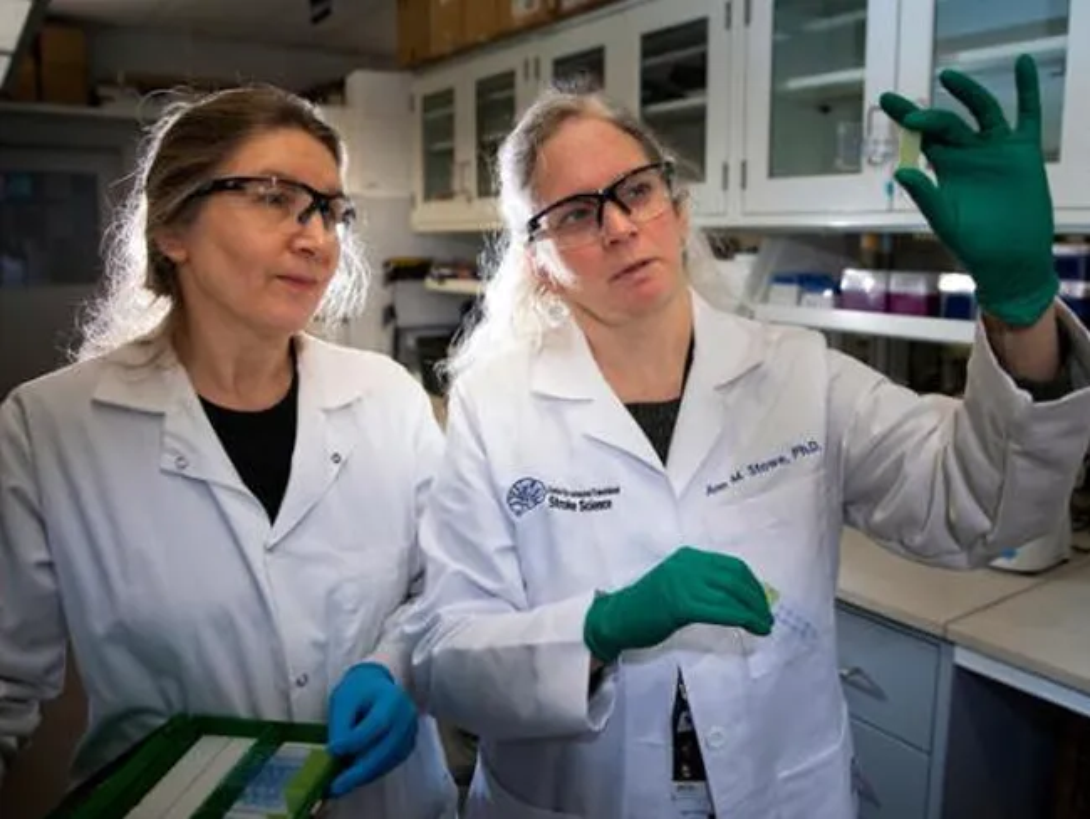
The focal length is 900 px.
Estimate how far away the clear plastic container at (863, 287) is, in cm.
193.9
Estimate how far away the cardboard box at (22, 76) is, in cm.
403.1
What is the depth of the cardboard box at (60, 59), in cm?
409.4
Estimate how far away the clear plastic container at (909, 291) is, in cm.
183.5
